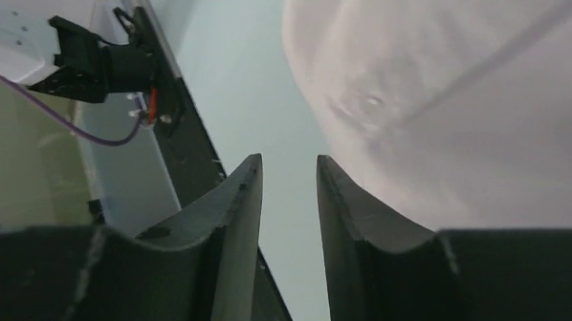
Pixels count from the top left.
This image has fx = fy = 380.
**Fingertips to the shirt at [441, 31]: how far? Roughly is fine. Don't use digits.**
Eleven centimetres.

